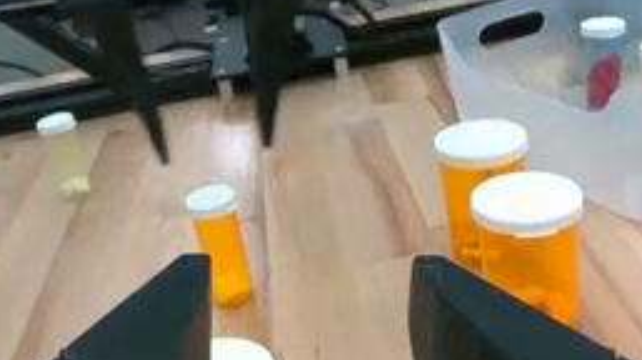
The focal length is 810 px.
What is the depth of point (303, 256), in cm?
46.4
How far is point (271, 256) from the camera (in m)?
0.47
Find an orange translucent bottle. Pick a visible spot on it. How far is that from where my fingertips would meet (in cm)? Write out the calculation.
Where the fingertips would meet: pixel (323, 284), depth: about 10.9 cm
Orange translucent bottle: pixel (213, 201), depth: about 41.1 cm
Forward = object depth - fingertip depth = 41.1 - 10.9 = 30.2 cm
Right of the fingertips: about -2.6 cm
Down from the fingertips: about 0.9 cm
Total distance = sqrt(forward^2 + right^2 + down^2) = sqrt(30.2^2 + (-2.6)^2 + 0.9^2) = 30.3 cm
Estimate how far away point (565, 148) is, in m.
0.45
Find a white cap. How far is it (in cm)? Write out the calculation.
Pixel: (525, 203)
Edge pixels: (473, 205), (583, 205)
Span in the image = 583 - 473 = 110 px
Actual span: about 4.4 cm
Depth = focal length * actual span / span in the image = 810 * 4.4 / 110 = 32.4 cm
